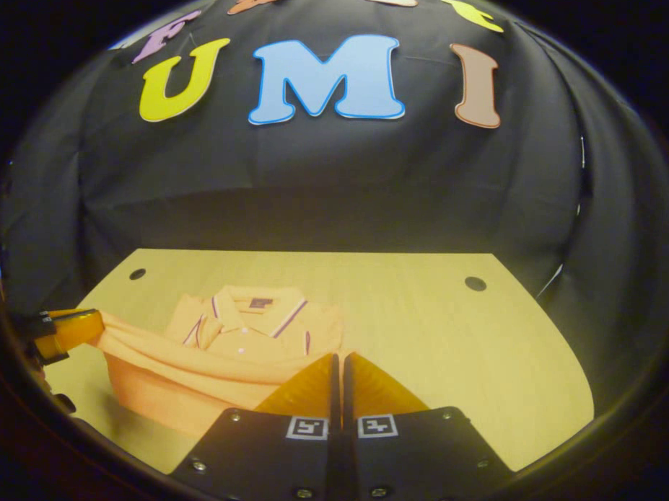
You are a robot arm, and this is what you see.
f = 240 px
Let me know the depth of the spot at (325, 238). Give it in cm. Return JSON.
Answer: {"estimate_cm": 56.4}
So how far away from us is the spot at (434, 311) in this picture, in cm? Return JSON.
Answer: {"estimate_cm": 37.7}
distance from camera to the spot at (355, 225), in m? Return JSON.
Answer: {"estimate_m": 0.548}
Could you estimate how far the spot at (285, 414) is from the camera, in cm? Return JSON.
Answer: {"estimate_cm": 7.2}
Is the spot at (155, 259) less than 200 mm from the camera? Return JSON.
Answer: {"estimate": false}
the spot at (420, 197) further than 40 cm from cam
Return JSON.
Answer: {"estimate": true}
